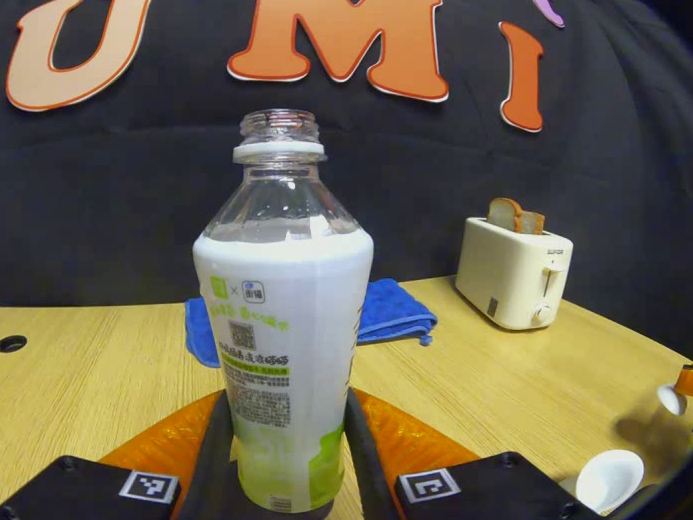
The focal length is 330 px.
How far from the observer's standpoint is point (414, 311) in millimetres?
413

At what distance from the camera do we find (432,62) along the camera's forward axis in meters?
0.42

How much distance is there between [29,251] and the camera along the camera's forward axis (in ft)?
1.04

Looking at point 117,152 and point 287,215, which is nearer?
point 287,215

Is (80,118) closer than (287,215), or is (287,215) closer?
(287,215)

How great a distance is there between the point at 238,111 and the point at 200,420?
0.43m

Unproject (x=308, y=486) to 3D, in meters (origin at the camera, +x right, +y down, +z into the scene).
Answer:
(-0.011, 0.118, 0.111)

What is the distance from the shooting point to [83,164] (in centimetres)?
31.9

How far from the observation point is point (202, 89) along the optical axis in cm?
35.4

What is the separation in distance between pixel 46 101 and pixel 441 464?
1.963 feet

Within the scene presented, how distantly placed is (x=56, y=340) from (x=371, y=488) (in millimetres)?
450

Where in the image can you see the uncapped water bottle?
[283,333]

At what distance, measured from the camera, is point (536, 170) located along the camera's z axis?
1.853 feet

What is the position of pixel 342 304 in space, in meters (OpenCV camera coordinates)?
(-0.001, 0.014, 0.090)

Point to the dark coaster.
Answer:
(275,516)

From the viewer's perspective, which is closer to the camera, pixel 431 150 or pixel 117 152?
pixel 117 152

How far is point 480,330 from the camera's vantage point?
0.42 m

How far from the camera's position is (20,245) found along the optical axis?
11.99 inches

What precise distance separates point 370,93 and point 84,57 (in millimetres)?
450
